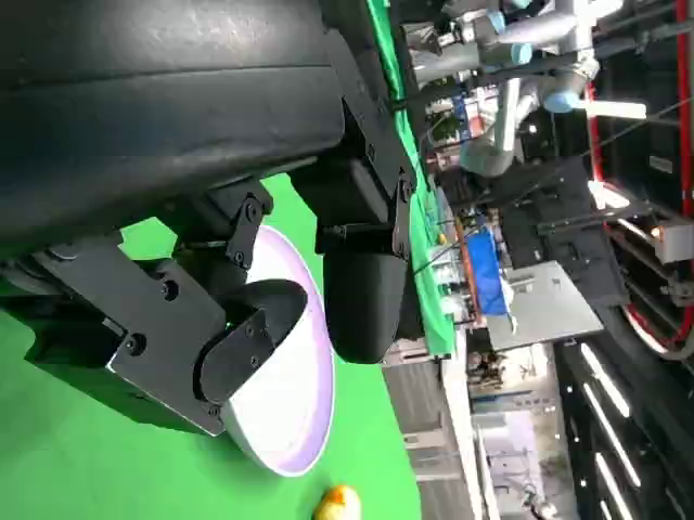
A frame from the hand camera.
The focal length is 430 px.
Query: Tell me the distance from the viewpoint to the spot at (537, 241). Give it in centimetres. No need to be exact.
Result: 228 cm.
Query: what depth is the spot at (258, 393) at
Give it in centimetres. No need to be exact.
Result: 31 cm.
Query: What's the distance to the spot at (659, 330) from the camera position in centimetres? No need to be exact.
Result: 467 cm.
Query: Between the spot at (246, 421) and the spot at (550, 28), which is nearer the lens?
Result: The spot at (246, 421).
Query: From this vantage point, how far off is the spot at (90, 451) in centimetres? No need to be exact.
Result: 19 cm.
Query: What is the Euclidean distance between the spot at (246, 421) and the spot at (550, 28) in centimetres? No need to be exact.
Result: 167 cm.
